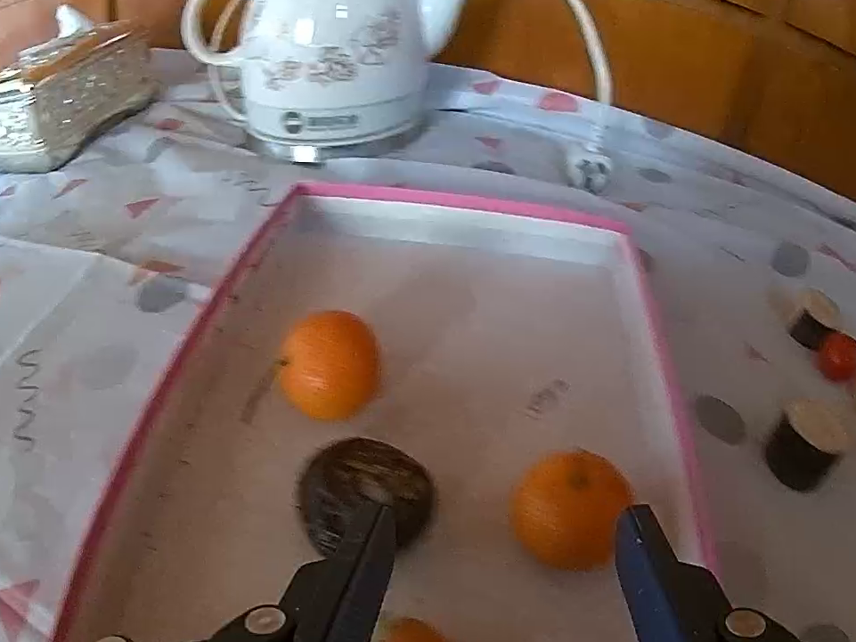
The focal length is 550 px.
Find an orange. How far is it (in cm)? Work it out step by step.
Position in the image: (568, 503)
Edges: (547, 563), (589, 453)
Apparent size = sqrt((589 - 547)^2 + (563 - 453)^2) = 118 px
Real size ≈ 3.7 cm
Distance from the camera = focal length * real size / apparent size = 550 * 3.7 / 118 = 17.2 cm
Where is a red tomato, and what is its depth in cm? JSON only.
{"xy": [841, 354], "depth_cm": 27.6}
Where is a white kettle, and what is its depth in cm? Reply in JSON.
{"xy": [340, 33], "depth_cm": 30.5}
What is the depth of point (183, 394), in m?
0.182
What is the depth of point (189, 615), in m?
0.140
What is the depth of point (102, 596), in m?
0.124
